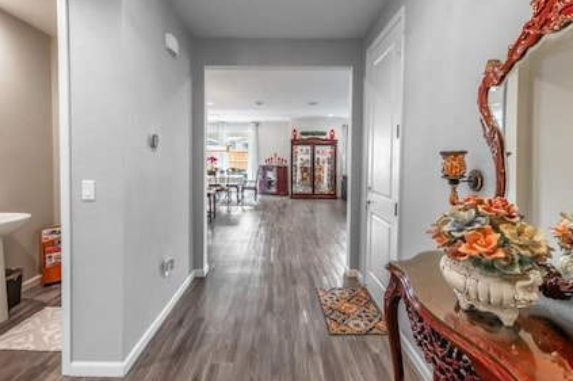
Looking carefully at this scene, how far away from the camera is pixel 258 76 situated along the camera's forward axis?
504 centimetres

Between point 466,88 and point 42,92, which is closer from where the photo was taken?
point 466,88

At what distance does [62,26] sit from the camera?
5.97 ft

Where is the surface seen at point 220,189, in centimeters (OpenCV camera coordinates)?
(-155, -7, 757)

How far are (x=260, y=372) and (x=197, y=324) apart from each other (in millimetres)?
778

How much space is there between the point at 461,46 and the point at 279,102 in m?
6.07

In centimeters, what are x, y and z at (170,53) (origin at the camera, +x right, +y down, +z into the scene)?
(-101, -119, 270)

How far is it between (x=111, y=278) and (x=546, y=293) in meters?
2.09

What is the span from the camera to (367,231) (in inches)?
130

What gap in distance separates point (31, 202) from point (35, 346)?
1553 mm

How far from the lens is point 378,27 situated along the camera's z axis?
286 cm

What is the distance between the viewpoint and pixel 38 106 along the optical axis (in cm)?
324

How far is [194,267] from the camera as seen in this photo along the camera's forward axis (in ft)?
12.0

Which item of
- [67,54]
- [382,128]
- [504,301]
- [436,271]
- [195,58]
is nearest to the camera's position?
[504,301]

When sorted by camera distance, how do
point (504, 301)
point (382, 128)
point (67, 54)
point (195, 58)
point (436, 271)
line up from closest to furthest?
point (504, 301)
point (436, 271)
point (67, 54)
point (382, 128)
point (195, 58)

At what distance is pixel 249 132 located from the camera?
11.4m

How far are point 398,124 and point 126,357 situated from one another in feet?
7.88

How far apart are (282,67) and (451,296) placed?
3.01 metres

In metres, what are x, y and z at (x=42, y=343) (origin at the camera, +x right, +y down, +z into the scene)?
(-1.72, 1.06, 2.36)

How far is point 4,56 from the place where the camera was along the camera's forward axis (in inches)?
112

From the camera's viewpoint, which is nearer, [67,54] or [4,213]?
[67,54]

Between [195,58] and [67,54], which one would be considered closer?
[67,54]

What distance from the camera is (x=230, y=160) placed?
458 inches
